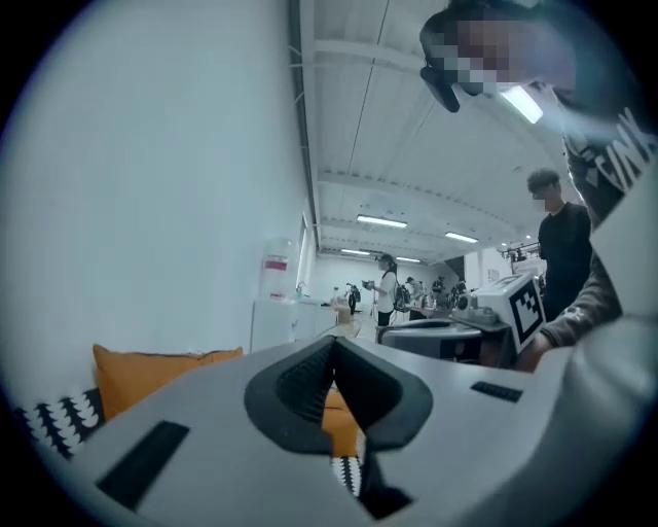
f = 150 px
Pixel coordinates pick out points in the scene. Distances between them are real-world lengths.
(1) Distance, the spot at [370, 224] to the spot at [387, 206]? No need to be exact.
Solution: 0.98 m
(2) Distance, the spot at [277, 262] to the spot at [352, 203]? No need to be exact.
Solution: 2.63 m
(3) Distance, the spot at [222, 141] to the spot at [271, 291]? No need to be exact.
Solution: 0.95 m
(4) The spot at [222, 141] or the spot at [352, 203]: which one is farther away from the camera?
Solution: The spot at [352, 203]
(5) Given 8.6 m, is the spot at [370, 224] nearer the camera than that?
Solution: Yes
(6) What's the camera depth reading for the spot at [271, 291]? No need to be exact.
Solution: 1.09 m
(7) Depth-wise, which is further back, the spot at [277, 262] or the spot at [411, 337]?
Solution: The spot at [277, 262]
